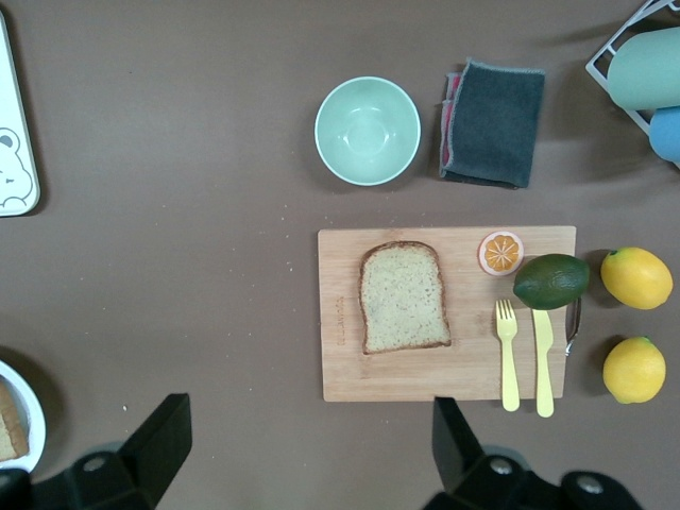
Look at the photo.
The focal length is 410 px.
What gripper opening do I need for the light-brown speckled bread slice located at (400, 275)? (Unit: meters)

0.110 meters.

